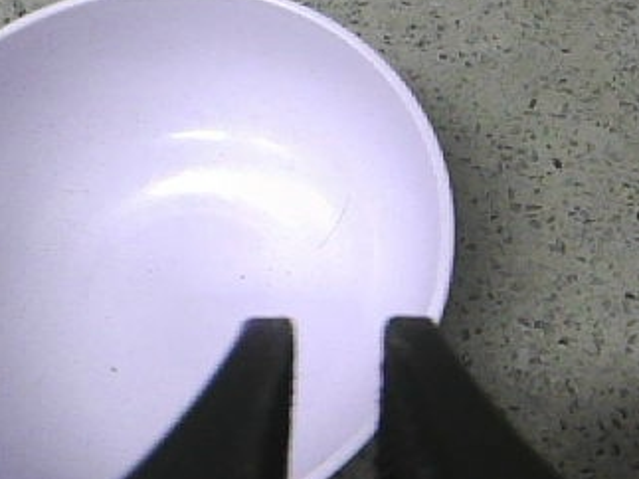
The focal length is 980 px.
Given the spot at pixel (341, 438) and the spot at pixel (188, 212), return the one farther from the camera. My answer is the spot at pixel (188, 212).
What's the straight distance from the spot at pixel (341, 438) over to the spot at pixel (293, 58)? My estimate is 0.096 metres.
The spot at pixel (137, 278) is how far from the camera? 0.262 metres.
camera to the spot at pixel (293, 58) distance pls The camera is 0.243 metres from the spot at pixel (293, 58).
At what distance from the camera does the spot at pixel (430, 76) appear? 0.295 metres or so.
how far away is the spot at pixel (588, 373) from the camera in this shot Around 0.254 metres.
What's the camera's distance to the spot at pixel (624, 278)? Somewhere near 0.264 metres.
